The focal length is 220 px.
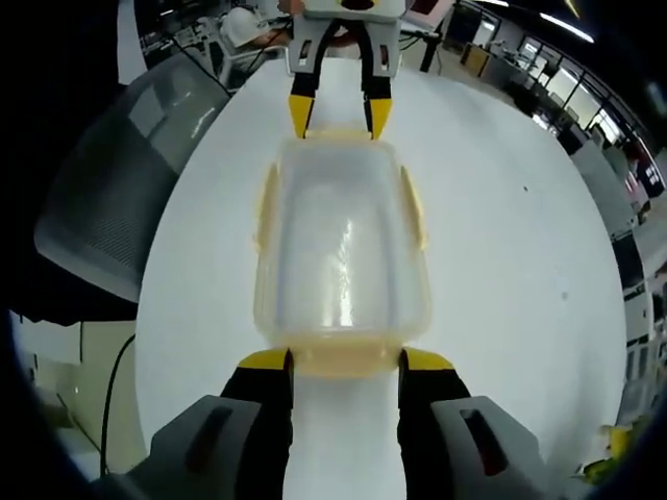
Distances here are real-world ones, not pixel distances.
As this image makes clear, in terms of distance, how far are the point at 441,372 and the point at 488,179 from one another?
1.101 feet

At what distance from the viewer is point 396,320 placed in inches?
7.22

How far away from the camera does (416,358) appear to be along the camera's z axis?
0.094 meters

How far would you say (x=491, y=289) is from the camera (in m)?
0.214

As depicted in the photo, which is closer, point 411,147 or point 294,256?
point 294,256

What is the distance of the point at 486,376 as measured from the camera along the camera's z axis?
0.174m

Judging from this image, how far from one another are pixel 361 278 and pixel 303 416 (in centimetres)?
13.6

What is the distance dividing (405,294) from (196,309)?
206 millimetres

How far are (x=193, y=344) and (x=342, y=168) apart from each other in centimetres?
25.5

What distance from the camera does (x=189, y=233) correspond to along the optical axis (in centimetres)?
21.6

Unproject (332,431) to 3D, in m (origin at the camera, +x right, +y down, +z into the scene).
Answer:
(-0.008, 0.158, 0.151)

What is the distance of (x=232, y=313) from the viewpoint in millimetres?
188

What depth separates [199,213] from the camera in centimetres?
22.8

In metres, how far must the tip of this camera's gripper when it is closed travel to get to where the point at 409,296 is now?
0.086

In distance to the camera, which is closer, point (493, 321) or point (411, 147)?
point (493, 321)

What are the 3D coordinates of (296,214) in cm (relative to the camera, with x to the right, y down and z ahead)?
(-4.5, -4.1, 21.7)

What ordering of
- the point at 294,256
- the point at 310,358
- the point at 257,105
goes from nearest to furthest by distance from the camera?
the point at 310,358, the point at 294,256, the point at 257,105

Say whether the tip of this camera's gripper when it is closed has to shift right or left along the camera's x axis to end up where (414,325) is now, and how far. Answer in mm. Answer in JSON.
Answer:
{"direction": "right", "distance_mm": 56}

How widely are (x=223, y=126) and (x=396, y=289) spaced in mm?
373

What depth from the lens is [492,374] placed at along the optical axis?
17.5 cm

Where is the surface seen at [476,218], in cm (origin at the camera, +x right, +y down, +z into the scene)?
(17.9, -4.8, 25.2)

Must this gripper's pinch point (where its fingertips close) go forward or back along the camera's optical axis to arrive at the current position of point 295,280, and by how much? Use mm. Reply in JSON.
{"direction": "forward", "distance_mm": 57}

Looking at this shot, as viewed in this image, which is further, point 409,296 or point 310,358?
point 409,296

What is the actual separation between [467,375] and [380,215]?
0.192 m

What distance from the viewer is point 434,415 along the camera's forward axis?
0.173 ft

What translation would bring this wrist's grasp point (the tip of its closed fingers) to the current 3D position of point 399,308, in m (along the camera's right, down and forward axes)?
(0.040, -0.008, 0.059)

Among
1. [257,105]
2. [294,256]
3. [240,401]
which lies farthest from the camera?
[257,105]
